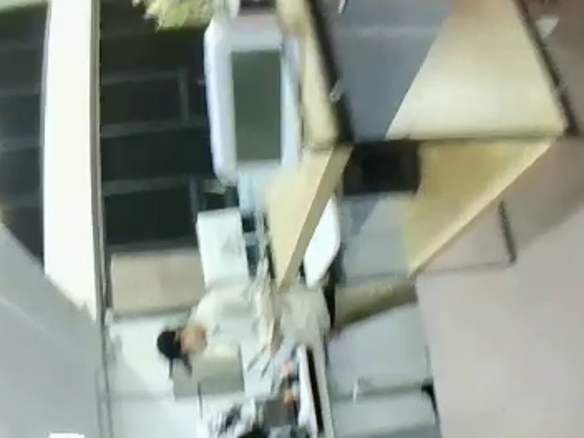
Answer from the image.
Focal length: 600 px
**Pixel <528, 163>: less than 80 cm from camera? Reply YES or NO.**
YES

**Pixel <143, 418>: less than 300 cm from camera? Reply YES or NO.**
NO

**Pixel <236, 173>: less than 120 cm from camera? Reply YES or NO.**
YES

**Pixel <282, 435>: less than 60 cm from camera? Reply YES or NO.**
NO

